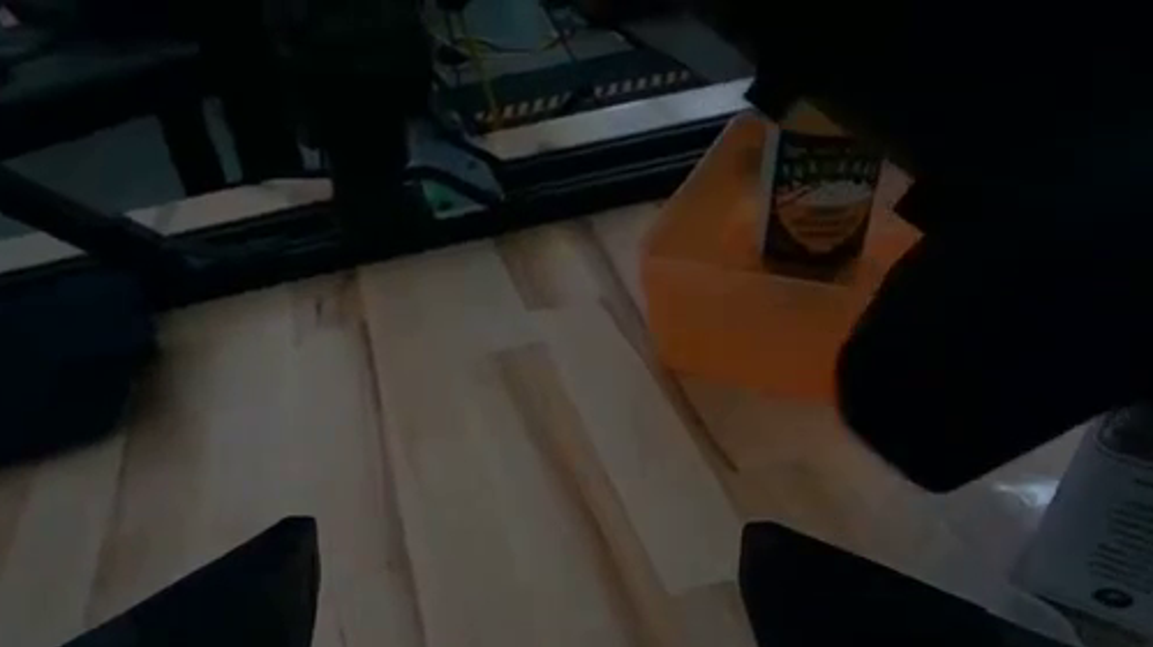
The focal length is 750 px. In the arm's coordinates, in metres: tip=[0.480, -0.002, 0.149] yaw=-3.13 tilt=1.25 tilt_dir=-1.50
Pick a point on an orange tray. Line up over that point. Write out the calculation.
Orange tray: at (740, 313)
Spot straight below the gripper: below the image
Offset right in the image ≈ 0.094 m
Offset up in the image ≈ 0.222 m
Image right, in the arm's axes = (cos(yaw), sin(yaw)) = (cos(-3.13), sin(-3.13)) = (-1.000, -0.012)
Image up, in the arm's axes = (-sin(yaw), cos(yaw)) = (0.012, -1.000)
Move = offset right × image right + offset up × image up = 0.094 × (-1.000, -0.012) + 0.222 × (0.012, -1.000) = (-0.091, -0.223) m
Goal = tip + move = (0.480, -0.002) + (-0.091, -0.223) = (0.389, -0.225) m
Distance to move = √((-0.091)² + (-0.223)²) = 0.241 m
Lined up before moving (within 0.02 m)? 0.241 ≥ 0.02, so no
